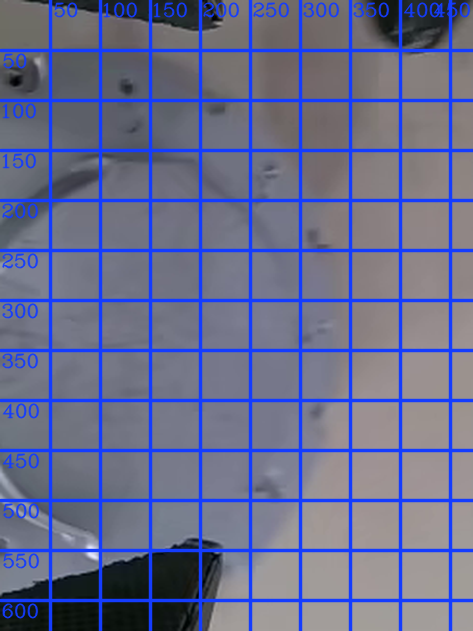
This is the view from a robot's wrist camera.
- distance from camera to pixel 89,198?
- 4 inches
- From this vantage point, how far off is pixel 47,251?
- 4 inches
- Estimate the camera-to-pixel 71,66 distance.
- 4 inches
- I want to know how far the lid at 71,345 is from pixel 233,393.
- 1 inch
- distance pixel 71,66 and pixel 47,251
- 1 inch
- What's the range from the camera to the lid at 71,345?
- 4 inches
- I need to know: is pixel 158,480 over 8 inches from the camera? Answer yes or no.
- No
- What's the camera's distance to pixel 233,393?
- 5 inches
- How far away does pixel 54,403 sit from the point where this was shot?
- 4 inches
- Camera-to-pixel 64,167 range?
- 4 inches
